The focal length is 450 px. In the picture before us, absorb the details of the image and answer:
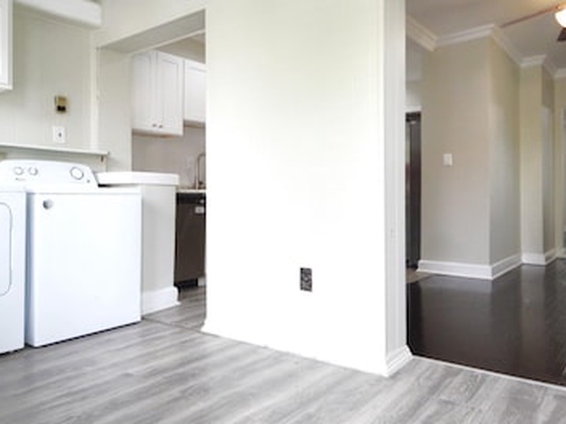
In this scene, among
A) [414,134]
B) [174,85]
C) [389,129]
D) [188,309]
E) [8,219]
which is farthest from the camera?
[414,134]

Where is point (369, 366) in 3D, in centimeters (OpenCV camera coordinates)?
(42, 73, 218)

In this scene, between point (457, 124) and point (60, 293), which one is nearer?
point (60, 293)

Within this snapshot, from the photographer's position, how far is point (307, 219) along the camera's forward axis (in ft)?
7.82

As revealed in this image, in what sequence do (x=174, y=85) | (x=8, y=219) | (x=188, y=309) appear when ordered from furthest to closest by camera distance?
(x=174, y=85), (x=188, y=309), (x=8, y=219)

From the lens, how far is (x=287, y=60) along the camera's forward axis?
2.43 m

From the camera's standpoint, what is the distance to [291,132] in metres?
2.43

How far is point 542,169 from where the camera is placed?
17.8ft

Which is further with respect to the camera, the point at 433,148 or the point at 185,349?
the point at 433,148

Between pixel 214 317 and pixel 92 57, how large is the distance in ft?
7.77

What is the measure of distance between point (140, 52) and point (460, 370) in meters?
3.49

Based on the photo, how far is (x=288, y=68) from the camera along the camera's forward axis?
243 centimetres

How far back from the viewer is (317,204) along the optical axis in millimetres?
2344

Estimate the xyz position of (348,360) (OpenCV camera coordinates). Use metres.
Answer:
(0.33, 0.72, 2.25)

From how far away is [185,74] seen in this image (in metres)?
4.48

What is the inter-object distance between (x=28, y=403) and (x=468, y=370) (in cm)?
195

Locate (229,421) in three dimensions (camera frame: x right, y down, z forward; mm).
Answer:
(-194, 783, 1766)

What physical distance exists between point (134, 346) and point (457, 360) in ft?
5.83

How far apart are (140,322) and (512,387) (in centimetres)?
229

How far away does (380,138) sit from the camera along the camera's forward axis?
6.84 ft

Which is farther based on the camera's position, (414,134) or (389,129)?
(414,134)

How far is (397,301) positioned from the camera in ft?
7.38

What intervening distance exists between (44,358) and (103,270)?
1.92 feet
